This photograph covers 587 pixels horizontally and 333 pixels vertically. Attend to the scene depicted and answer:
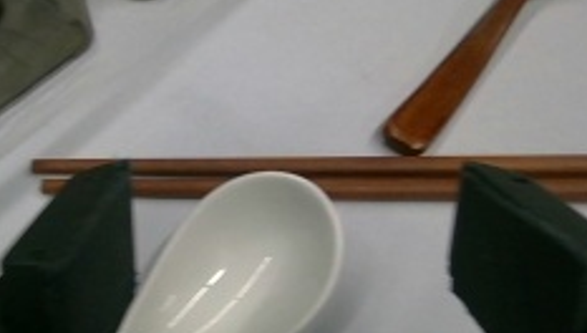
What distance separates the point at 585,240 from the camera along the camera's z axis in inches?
2.91

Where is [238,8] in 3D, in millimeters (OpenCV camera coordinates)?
(-23, -65, 223)

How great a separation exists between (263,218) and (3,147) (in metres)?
0.093

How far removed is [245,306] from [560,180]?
111 mm

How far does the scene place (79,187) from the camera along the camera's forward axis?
82 millimetres

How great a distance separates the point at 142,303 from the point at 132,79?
92mm

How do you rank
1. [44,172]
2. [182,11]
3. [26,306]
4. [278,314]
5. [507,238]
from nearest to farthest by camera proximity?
[26,306], [507,238], [278,314], [44,172], [182,11]

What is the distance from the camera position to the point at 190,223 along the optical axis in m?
0.147

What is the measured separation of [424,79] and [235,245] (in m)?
0.106

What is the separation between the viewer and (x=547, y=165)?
18.4 cm

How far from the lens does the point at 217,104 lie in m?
0.192

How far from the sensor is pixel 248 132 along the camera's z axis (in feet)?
0.612

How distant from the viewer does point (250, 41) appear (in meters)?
0.212

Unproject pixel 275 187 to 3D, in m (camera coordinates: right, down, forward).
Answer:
(-0.005, 0.006, 0.149)

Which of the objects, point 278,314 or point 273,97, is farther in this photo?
point 273,97

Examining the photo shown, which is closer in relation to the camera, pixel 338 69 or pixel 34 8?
pixel 34 8

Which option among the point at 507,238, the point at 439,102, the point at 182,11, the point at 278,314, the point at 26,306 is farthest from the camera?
the point at 182,11

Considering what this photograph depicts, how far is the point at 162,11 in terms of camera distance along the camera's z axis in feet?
0.715

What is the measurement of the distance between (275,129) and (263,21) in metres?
0.056

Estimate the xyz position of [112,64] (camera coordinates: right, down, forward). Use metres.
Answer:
(-0.068, -0.038, 0.198)

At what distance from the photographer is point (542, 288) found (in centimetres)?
7.6

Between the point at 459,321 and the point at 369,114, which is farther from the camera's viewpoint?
the point at 369,114

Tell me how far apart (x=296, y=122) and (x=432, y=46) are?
0.069 m
